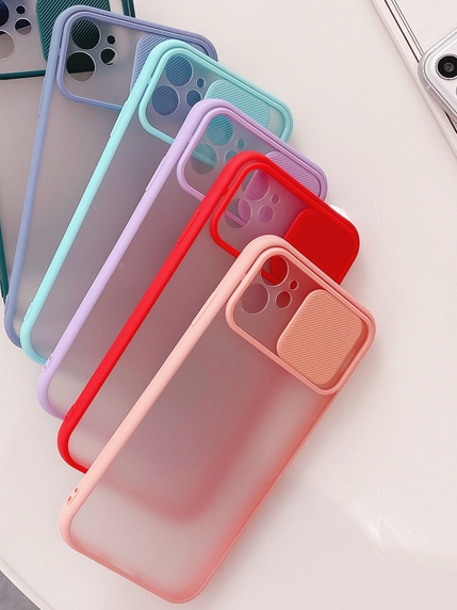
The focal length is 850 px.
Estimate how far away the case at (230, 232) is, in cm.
37.4
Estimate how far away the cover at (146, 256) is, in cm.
37.9
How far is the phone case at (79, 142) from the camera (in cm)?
38.7
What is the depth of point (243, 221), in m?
0.368
